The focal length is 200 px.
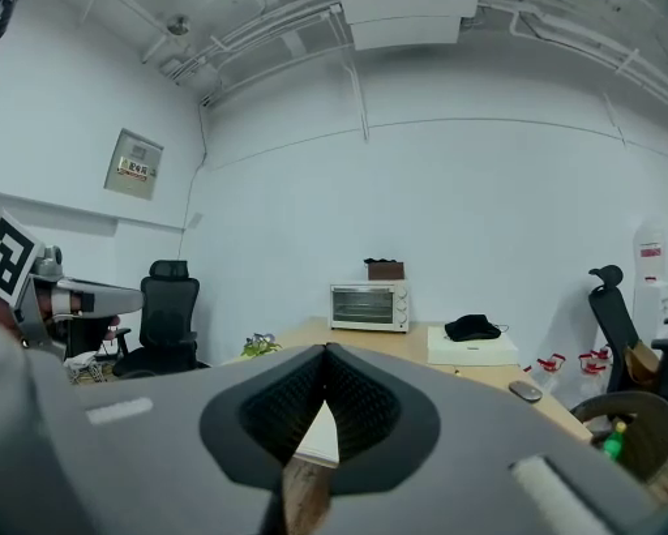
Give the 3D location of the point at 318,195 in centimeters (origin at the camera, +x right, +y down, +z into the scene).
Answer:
(-10.7, -51.9, 135.4)

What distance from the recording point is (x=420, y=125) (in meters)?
1.13

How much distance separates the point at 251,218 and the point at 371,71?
166.1 centimetres

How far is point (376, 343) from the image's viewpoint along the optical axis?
858 mm

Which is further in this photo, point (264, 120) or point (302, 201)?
point (264, 120)

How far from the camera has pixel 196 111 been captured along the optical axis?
1.53 m

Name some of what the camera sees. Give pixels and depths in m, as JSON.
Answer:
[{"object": "notebook", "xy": [317, 433], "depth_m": 0.352}]

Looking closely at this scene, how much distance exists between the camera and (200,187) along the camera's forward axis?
67.48 inches

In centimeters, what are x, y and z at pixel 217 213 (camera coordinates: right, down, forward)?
(-111.5, -50.4, 167.1)

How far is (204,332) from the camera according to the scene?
5.649 feet

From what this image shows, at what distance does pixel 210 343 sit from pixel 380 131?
93.12 inches

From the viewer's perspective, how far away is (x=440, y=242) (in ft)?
3.66

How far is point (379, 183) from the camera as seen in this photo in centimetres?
122.6

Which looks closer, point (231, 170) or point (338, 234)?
point (338, 234)

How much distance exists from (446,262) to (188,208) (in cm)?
227.2

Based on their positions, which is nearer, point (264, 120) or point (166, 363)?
point (166, 363)

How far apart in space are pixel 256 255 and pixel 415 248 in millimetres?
1177

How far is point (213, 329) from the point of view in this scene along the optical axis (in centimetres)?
167.6
